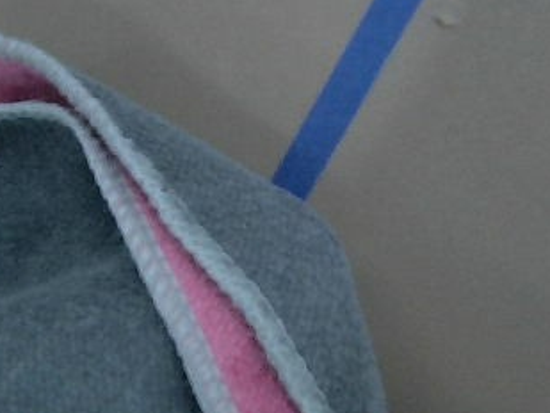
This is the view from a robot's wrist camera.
Q: Along the viewing direction, how far away is point <116, 321>? Answer in meters. Number only.
A: 0.182
Q: From the camera, how far is point <428, 50>? Answer in meters. Number only.
A: 0.187
Q: At what distance from the camera does point <239, 121> appear? Answer in meters. Number only.
A: 0.200
Q: Give the depth of point <48, 66> relative to the camera. Answer in meters. Number only.
A: 0.184
Q: Calculate the distance from point <308, 335> to point <48, 66>. Answer in meters. Number only.
A: 0.083
Q: depth of point <440, 184>
Answer in meters. Number only.
A: 0.188
Q: What's the straight distance from point <116, 321> over to point <239, 121>? Answer in meters. Number only.
A: 0.056
